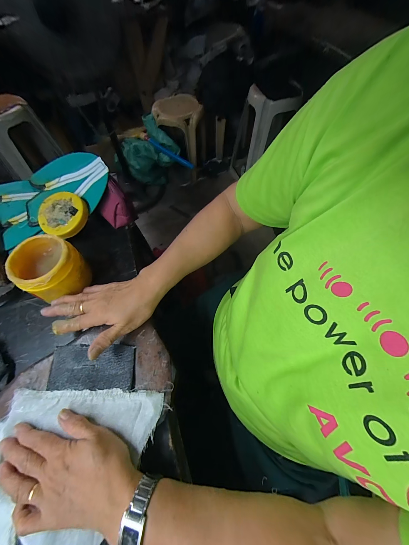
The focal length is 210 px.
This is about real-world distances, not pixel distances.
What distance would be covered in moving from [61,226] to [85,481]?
39.2 centimetres

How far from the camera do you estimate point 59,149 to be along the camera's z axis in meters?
1.479

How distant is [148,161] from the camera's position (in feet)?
4.571

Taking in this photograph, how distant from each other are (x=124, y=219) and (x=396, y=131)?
434 millimetres

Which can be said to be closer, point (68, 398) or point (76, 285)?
point (68, 398)

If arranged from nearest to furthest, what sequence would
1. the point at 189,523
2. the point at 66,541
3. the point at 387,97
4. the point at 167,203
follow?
the point at 387,97 < the point at 189,523 < the point at 66,541 < the point at 167,203

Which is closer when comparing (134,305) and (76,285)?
(134,305)

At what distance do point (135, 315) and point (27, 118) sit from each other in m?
1.630

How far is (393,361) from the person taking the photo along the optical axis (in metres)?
0.159

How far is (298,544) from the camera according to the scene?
7.35 inches

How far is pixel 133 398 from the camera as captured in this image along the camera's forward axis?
11.32 inches

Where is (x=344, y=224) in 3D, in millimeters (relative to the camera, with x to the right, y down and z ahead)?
(110, -38, 169)

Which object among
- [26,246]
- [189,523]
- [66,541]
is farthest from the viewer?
[26,246]

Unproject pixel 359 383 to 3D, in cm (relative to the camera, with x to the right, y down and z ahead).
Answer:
(12.4, 8.9, 17.2)

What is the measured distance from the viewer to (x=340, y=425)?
17.6 centimetres

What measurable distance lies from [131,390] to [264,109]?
130.2 cm

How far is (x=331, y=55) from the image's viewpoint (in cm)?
89.2

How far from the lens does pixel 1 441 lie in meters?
0.264

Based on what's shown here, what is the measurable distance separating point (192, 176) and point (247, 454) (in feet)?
5.413

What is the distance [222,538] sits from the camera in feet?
0.633

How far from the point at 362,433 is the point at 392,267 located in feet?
0.418

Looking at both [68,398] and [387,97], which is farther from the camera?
[68,398]

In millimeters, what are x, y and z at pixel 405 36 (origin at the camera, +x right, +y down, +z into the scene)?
(129, -152, 138)
